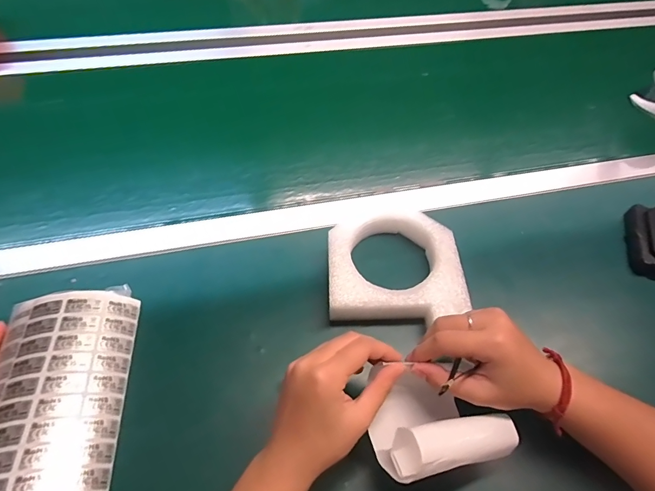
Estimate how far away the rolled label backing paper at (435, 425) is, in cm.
31.2
